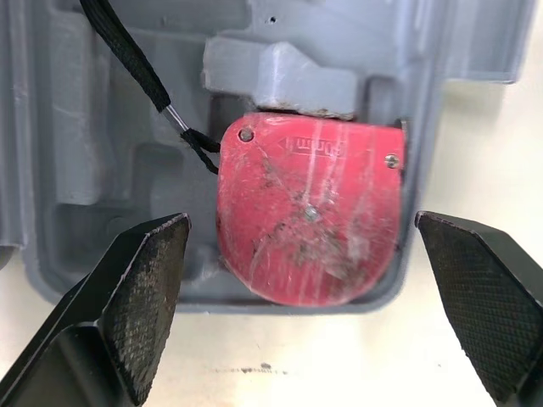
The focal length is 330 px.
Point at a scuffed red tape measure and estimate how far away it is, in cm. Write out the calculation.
Pixel: (308, 205)
Opposite edges: (301, 305), (315, 118)
Size in the image = √((315 − 301)² + (305 − 118)²) = 188 px
True size ≈ 5.3 cm
Distance = focal length × true size / size in the image = 330 × 5.3 / 188 = 9.3 cm
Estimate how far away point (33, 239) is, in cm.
9.7
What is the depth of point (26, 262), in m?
0.097
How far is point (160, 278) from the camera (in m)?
0.080
